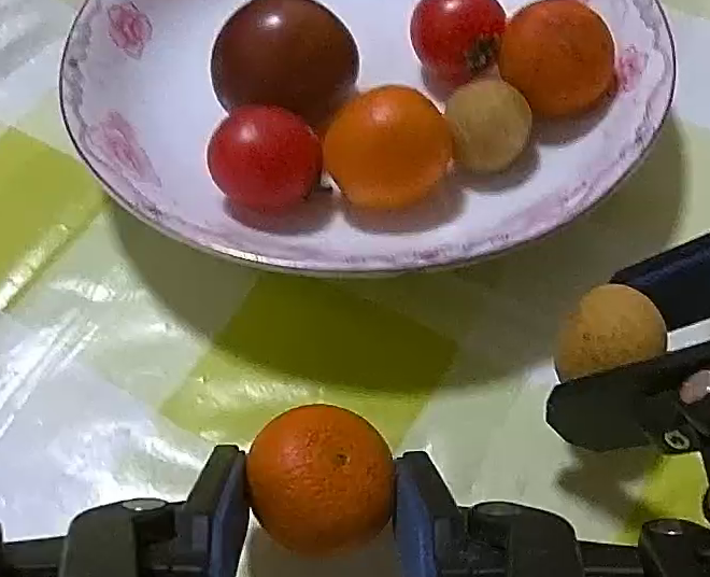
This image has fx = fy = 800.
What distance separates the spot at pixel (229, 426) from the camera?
Approx. 19.0 centimeters
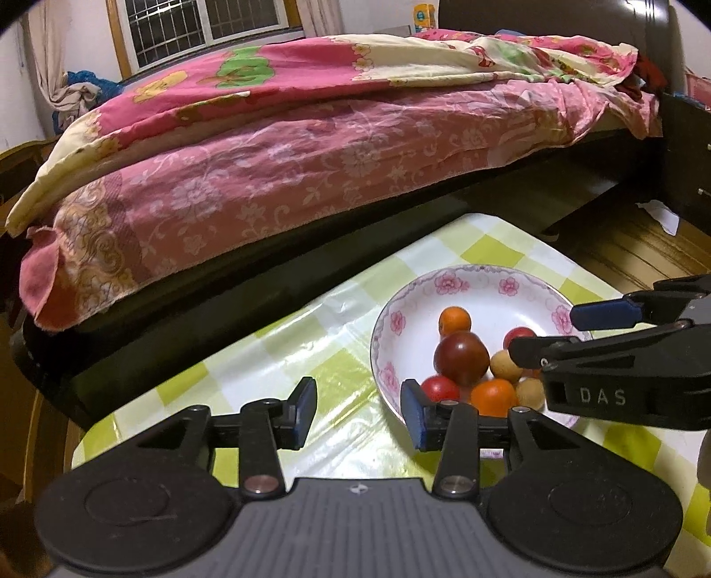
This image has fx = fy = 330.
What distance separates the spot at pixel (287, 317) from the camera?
Approx. 30.8 centimeters
